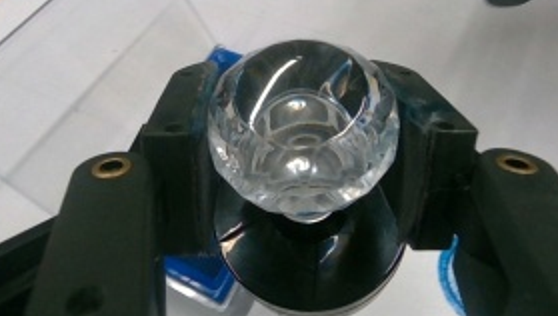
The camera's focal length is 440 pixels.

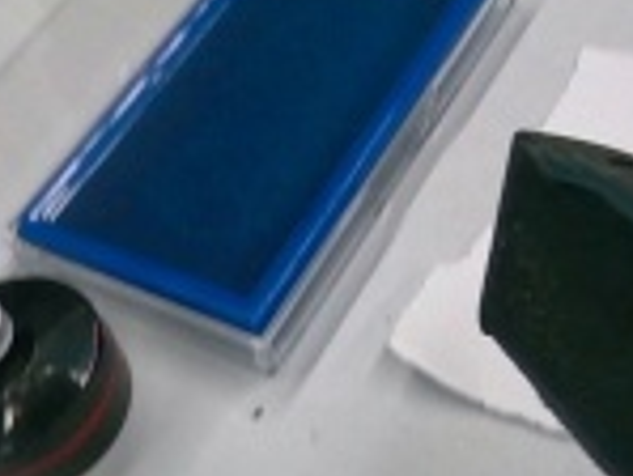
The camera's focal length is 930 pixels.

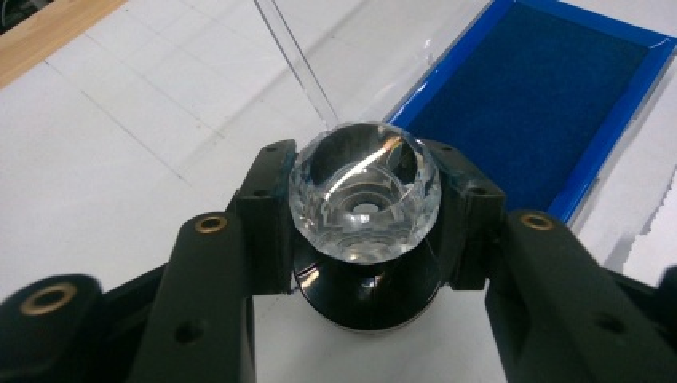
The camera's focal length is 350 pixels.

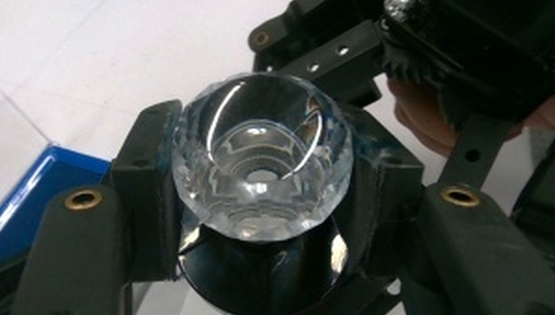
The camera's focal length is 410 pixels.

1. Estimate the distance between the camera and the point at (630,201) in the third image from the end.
~3.7 inches
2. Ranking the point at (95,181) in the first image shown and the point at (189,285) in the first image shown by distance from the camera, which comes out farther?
the point at (189,285) in the first image shown
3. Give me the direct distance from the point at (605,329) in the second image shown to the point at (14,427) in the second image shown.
~5.5 inches
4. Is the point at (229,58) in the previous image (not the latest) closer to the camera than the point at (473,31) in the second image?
yes
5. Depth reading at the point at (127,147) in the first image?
~10.1 inches
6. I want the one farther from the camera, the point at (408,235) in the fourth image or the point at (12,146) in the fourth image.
the point at (12,146) in the fourth image
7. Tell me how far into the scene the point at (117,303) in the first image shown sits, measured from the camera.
~2.1 inches
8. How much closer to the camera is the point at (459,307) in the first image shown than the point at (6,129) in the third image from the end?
3.1 inches
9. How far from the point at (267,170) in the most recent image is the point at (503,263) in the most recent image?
~1.9 inches
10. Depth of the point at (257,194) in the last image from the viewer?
~3.4 inches
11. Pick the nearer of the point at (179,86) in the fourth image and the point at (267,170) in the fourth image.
the point at (267,170) in the fourth image
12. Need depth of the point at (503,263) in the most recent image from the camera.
~2.6 inches
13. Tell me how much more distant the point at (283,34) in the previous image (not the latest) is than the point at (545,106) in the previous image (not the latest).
~2.5 inches
